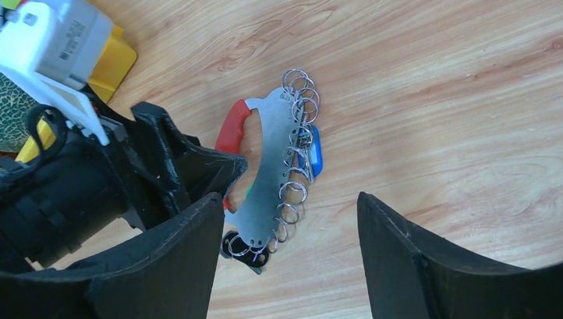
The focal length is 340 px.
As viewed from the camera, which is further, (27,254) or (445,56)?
(445,56)

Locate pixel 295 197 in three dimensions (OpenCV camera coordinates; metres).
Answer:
(0.013, 0.035, 0.305)

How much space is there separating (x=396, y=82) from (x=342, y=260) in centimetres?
15.7

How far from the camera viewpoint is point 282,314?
29.8cm

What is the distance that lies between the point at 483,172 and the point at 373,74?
117 mm

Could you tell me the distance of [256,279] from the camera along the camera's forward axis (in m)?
0.31

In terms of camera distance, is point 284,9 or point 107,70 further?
point 107,70

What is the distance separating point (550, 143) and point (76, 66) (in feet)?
0.99

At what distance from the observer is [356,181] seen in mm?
283

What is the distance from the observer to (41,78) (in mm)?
161

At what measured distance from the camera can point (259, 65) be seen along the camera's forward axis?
33.7 centimetres

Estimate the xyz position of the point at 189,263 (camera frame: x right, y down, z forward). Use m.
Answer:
(-0.028, 0.031, 0.101)

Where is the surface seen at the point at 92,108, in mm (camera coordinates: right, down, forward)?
(-102, -27, 182)

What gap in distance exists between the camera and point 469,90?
0.835 feet

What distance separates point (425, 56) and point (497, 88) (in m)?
0.06

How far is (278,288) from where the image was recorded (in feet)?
0.99

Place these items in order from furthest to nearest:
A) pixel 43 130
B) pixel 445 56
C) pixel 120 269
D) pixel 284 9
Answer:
pixel 43 130
pixel 284 9
pixel 445 56
pixel 120 269

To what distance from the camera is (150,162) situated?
0.20m

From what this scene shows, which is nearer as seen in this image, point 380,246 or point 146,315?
point 146,315

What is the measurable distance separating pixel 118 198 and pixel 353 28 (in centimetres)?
23.7

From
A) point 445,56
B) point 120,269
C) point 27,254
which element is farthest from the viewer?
point 445,56

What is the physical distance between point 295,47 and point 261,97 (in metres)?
0.06

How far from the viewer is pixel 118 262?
0.07 meters
